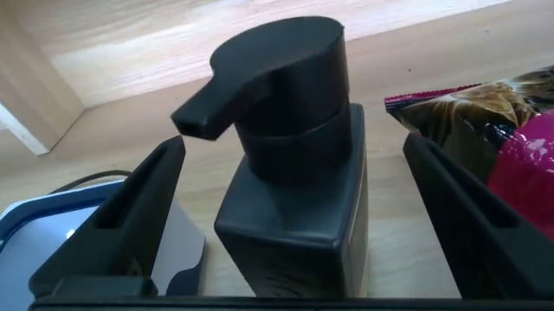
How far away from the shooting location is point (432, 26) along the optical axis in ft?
1.049

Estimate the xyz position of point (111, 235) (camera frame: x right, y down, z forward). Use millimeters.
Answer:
(-43, 21, 74)

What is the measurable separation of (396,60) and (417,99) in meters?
0.140

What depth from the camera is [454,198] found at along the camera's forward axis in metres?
0.086

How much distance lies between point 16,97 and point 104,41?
112mm

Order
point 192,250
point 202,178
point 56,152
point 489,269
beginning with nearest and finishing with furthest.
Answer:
point 489,269, point 192,250, point 202,178, point 56,152

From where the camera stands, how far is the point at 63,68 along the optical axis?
368 mm

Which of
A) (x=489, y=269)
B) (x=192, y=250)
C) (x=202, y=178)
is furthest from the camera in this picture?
(x=202, y=178)

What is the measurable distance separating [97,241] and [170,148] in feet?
0.156

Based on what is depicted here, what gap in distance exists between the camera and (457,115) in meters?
0.143

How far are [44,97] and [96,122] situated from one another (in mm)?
63

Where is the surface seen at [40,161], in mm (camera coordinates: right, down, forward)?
(-266, 7, 319)

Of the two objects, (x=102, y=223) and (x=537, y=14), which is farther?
(x=537, y=14)

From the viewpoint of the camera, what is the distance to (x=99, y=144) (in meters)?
0.314

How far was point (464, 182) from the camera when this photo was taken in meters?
0.091

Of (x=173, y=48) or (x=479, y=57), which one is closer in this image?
(x=479, y=57)

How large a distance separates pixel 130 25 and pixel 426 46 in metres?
0.336

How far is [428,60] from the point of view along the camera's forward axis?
0.903ft

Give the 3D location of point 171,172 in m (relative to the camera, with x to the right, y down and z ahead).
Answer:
(-0.039, 0.006, 0.107)

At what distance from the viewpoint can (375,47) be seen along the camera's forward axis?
0.315 m

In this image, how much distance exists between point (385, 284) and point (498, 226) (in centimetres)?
7.5

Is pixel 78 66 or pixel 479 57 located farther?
pixel 78 66

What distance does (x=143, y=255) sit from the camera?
8.3 cm
